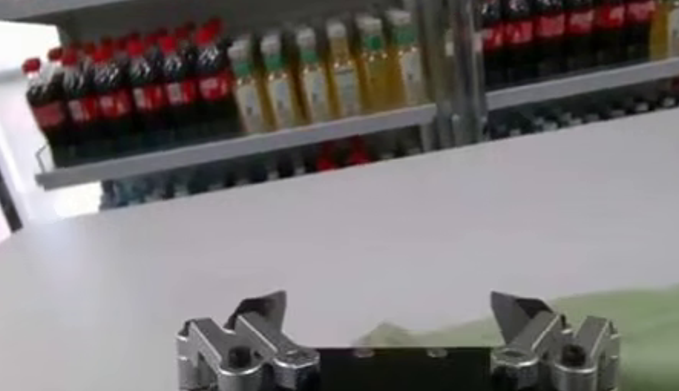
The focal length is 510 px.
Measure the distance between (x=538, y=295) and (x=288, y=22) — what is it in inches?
46.93

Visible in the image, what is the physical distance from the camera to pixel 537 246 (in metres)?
0.380

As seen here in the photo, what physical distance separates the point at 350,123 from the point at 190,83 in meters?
0.352

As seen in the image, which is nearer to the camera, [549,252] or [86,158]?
[549,252]

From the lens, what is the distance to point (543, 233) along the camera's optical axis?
0.396m

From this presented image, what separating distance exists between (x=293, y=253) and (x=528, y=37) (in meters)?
0.900

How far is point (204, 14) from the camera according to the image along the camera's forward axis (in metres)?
1.338

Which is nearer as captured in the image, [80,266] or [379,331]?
[379,331]

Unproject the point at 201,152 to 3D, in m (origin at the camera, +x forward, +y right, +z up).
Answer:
(1.116, -0.300, 0.094)

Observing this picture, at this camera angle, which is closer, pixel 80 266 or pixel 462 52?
pixel 80 266

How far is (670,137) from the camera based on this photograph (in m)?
0.529

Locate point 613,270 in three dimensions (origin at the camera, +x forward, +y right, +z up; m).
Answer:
(0.336, 0.186, -0.051)

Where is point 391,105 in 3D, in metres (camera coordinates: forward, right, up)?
(1.134, 0.119, 0.204)

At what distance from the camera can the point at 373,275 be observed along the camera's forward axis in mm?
385

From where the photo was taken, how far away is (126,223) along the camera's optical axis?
0.564 meters

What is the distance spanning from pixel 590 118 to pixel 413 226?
3.428 feet

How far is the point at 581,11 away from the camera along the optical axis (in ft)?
3.558

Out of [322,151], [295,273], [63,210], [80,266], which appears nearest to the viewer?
[295,273]

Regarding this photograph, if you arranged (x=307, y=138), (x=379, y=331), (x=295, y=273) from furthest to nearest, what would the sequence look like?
(x=307, y=138) → (x=295, y=273) → (x=379, y=331)

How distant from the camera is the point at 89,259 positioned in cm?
49.4

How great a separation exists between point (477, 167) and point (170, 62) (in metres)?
0.777

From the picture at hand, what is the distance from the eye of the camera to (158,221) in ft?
1.814

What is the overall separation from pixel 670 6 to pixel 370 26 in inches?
26.83
